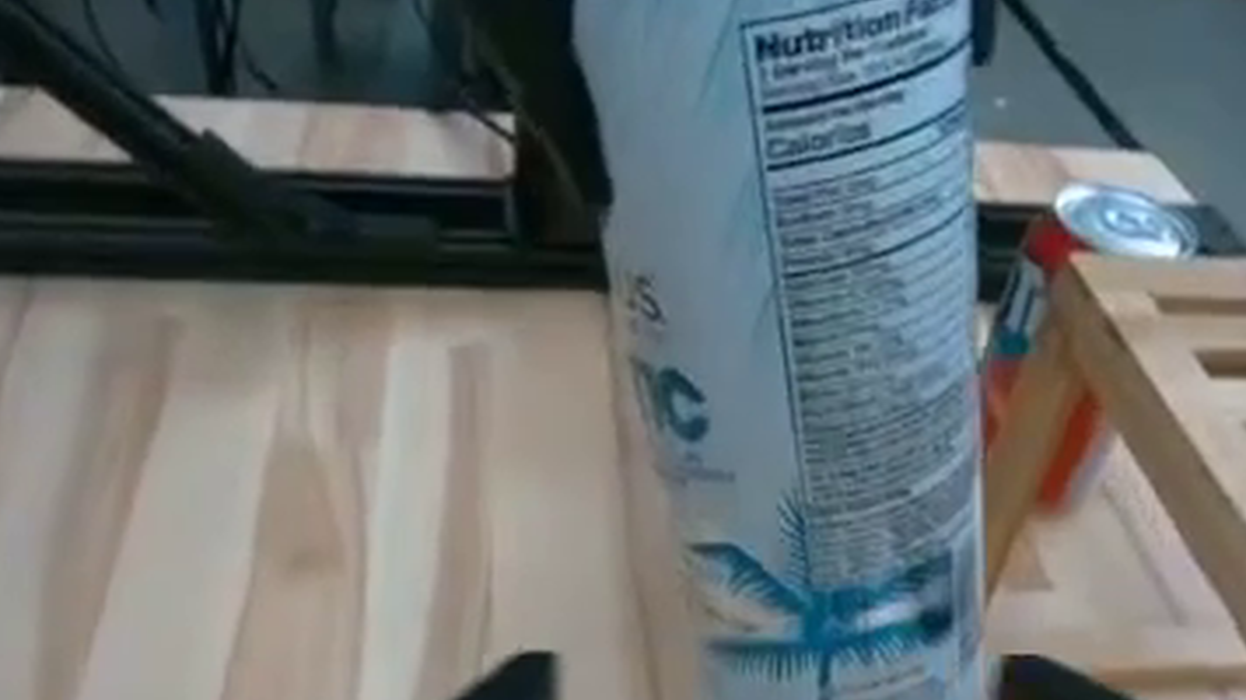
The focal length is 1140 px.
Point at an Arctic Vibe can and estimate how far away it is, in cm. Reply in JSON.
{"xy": [771, 8], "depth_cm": 13.5}
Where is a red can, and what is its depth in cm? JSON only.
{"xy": [1100, 218], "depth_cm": 42.3}
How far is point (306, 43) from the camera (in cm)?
235.9
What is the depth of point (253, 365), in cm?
48.7
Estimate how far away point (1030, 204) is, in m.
0.668
